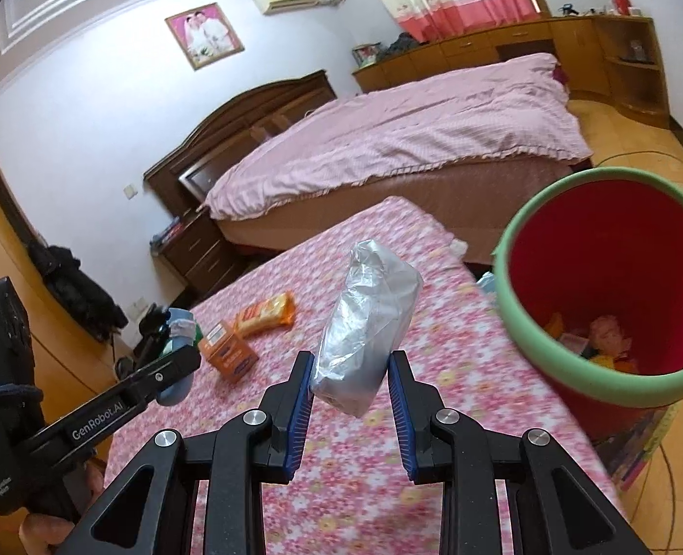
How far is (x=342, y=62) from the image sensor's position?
114.33 inches

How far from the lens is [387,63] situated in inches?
105.69

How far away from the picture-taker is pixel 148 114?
1672mm

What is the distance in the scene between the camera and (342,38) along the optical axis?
284.4 centimetres

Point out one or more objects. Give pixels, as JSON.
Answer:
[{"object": "bin", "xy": [620, 387]}, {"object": "floor", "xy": [654, 476]}, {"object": "crumpled clear plastic wrapper", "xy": [367, 326]}]

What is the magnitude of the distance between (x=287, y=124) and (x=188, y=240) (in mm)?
1361

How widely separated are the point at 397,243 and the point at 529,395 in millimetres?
234

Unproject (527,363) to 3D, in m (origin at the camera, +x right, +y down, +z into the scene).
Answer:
(0.126, 0.059, 0.172)

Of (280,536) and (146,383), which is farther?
(280,536)

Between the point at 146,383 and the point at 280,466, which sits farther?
the point at 146,383

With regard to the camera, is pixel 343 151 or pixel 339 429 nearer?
pixel 339 429

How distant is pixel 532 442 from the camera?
6.0 cm

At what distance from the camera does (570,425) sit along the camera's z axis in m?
0.127

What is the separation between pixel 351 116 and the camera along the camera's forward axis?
1.805 meters

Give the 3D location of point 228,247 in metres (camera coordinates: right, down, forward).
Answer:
(-0.759, -0.203, 1.922)

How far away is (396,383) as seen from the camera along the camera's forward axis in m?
0.098

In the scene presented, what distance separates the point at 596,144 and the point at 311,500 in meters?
2.077

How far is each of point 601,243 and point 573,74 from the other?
273.9 centimetres
